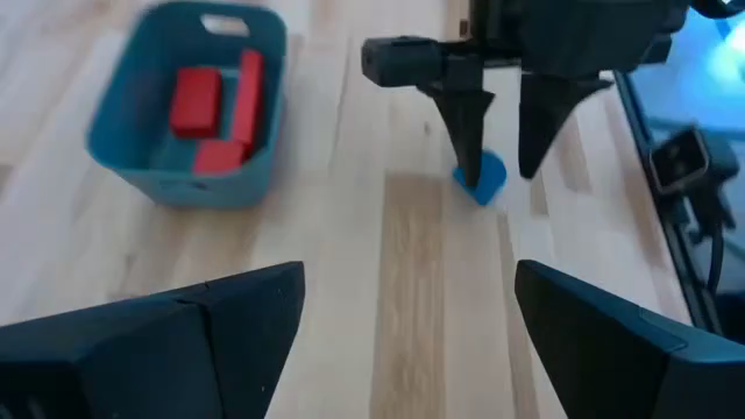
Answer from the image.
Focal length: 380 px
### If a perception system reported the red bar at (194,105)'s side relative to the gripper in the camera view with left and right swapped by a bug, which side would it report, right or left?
right

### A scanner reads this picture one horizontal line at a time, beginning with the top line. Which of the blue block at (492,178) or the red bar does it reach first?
the red bar

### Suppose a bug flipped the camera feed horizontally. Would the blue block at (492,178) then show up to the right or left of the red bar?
left

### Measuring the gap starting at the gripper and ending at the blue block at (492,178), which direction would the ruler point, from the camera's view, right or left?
right

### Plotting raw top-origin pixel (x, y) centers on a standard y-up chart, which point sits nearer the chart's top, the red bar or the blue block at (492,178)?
the blue block

